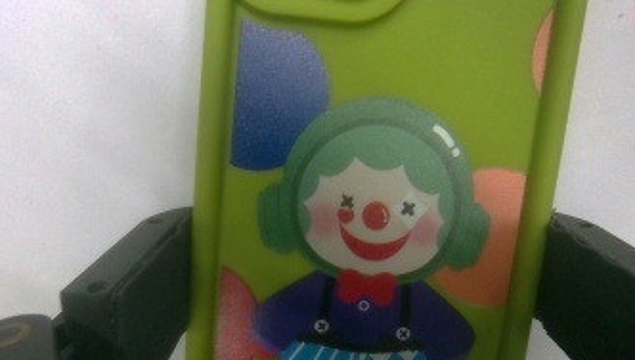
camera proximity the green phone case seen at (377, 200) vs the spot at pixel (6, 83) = The green phone case seen at (377, 200).
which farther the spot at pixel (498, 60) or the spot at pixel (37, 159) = The spot at pixel (37, 159).
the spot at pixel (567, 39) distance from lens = 75 mm.
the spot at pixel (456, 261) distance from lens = 80 mm.
